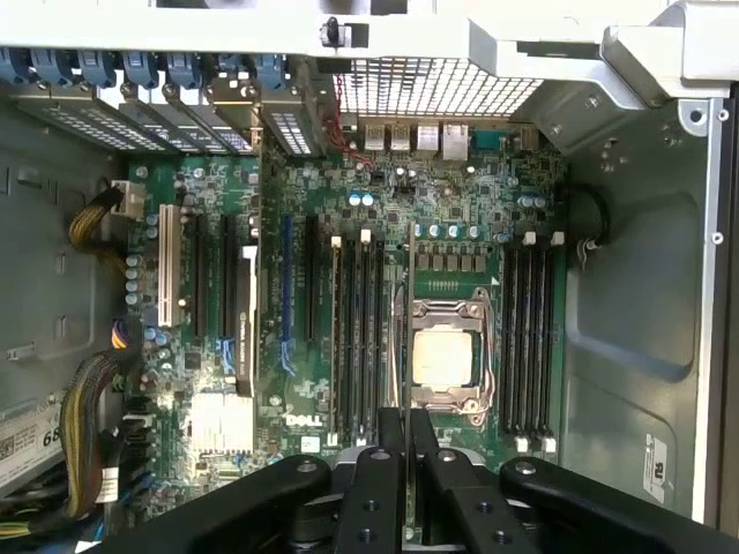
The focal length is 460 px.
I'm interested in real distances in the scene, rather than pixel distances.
* **d(pixel x=655, y=287, pixel x=701, y=315):** 44 millimetres.
* **nearest pick (pixel x=655, y=287, pixel x=701, y=315):** Pixel x=701, y=315.
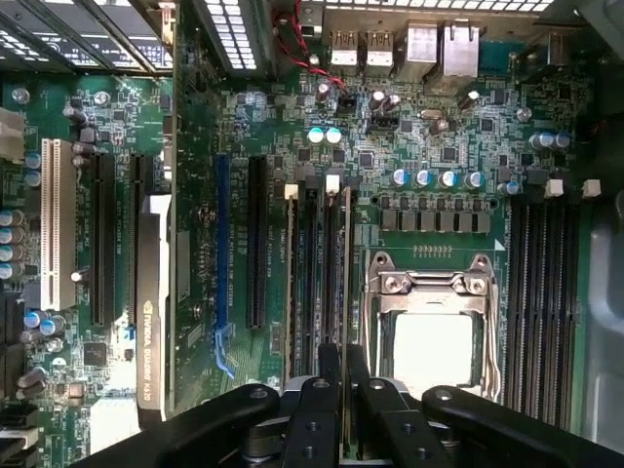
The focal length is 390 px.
* **d(pixel x=379, y=279, pixel x=230, y=277):** 80 millimetres.
* **nearest pick (pixel x=529, y=18, pixel x=608, y=75):** Pixel x=529, y=18.
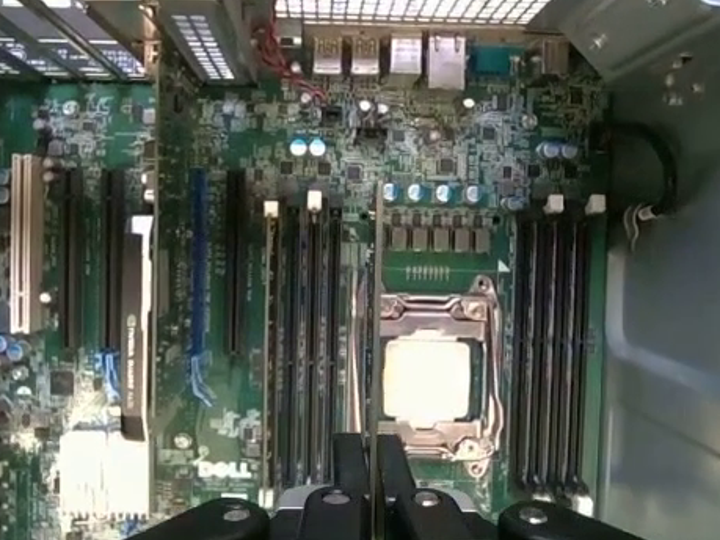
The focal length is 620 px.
* **d(pixel x=328, y=109, pixel x=716, y=445):** 209 millimetres.
* **nearest pick (pixel x=38, y=471, pixel x=716, y=445):** Pixel x=716, y=445.
